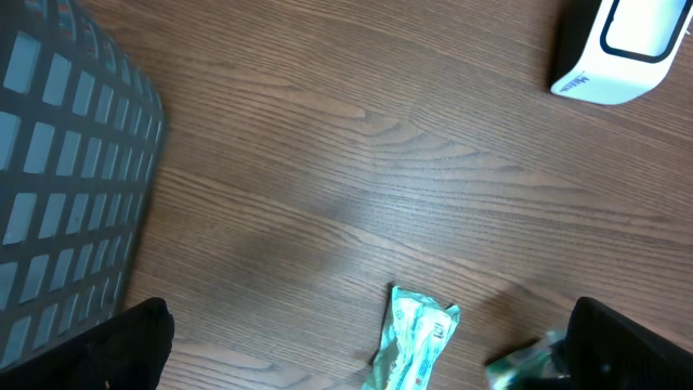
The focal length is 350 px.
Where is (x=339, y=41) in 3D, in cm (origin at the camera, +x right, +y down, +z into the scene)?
(-1.0, -16.7, 37.8)

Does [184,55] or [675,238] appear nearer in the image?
[184,55]

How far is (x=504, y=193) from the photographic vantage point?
389mm

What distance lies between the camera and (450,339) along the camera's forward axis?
381 millimetres

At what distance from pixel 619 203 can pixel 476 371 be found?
25.1 cm

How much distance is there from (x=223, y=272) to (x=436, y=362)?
247 millimetres

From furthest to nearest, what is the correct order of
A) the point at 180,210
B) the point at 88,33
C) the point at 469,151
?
the point at 469,151, the point at 180,210, the point at 88,33

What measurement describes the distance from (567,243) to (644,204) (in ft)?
0.344

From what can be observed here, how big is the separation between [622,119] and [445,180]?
222 mm

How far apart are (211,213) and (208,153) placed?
0.207 ft

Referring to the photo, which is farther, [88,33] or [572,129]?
[572,129]

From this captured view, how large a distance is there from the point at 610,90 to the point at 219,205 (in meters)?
0.425

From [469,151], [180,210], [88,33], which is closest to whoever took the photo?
[88,33]

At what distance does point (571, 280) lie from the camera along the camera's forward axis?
0.393 metres

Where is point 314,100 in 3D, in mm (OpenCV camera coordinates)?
(-36, -102, 375)

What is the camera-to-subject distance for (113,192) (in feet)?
0.847

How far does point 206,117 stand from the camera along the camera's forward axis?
0.365 m

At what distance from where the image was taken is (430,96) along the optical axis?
38.4 centimetres

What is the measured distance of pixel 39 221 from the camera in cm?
18.8

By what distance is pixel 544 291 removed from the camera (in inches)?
15.35

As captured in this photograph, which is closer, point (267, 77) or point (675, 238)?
point (267, 77)

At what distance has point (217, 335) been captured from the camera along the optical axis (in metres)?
0.362

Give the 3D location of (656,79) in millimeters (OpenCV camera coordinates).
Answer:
(302, -114, 341)
